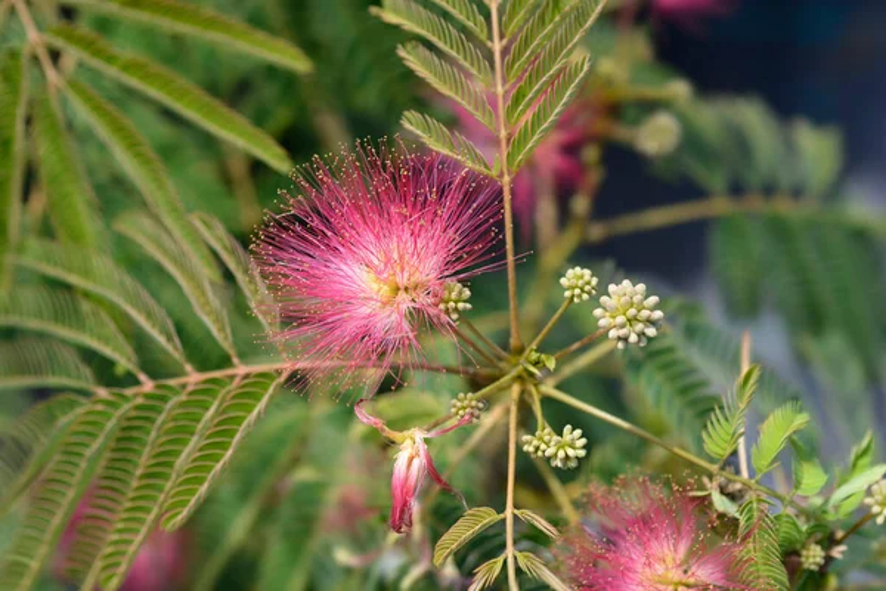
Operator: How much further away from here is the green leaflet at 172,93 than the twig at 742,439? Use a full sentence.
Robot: The green leaflet at 172,93 is farther from the camera than the twig at 742,439 by 0.068 meters.
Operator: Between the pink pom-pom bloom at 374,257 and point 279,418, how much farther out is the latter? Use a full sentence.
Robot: The distance from the camera to point 279,418 exceeds that to the pink pom-pom bloom at 374,257 by 0.133 meters.
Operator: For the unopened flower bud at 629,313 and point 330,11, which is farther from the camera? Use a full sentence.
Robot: Comparing the unopened flower bud at 629,313 with point 330,11, the object at greater depth is point 330,11.
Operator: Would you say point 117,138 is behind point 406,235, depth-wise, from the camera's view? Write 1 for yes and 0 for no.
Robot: 1
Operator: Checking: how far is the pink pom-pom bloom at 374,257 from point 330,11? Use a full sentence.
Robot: The direct distance between the pink pom-pom bloom at 374,257 and point 330,11 works out to 0.158 meters.
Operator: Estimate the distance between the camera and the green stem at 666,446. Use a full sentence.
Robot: In this image, the depth of the green stem at 666,446 is roughly 0.278 meters.
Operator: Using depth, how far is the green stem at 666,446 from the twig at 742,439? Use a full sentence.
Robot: From the green stem at 666,446 to the twig at 742,439 it is 0.018 meters.
